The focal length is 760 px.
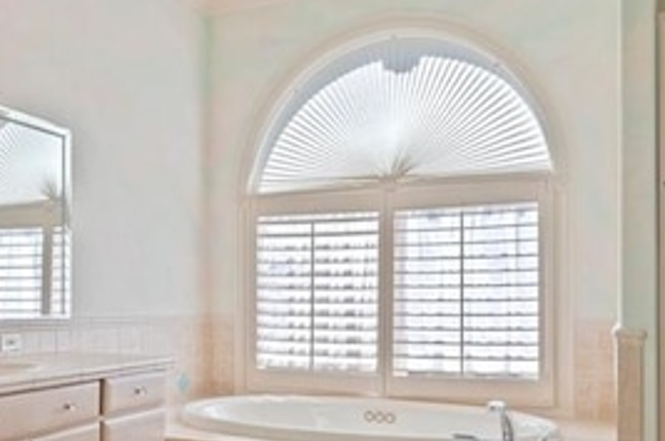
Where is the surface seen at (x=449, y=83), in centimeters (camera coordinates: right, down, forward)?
(61, -72, 428)

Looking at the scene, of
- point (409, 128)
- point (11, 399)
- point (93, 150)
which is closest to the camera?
point (11, 399)

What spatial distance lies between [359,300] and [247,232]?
0.80m

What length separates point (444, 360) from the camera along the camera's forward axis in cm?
402

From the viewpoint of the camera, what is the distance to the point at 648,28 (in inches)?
113

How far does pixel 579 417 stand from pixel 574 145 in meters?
1.33

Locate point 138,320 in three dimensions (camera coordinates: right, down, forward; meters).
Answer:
(-1.01, 0.52, 3.84)

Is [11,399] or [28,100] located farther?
[28,100]

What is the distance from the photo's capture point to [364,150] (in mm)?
4382

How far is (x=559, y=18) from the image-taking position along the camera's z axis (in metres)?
4.00

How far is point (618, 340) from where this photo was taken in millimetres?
2793

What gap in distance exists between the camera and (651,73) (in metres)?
2.86

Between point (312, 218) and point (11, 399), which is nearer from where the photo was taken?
point (11, 399)

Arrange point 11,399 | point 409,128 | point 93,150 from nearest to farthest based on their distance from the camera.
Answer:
point 11,399, point 93,150, point 409,128

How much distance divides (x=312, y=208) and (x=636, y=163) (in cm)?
199

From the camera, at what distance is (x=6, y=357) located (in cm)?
298

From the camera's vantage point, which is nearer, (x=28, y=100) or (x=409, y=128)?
(x=28, y=100)

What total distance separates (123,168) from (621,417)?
8.34ft

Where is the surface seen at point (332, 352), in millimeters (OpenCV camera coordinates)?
(-8, 753, 4253)

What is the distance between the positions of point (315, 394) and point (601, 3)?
2459mm

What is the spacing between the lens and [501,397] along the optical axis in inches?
153

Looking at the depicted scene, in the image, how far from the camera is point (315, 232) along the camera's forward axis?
4385 millimetres

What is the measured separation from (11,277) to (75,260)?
40 cm
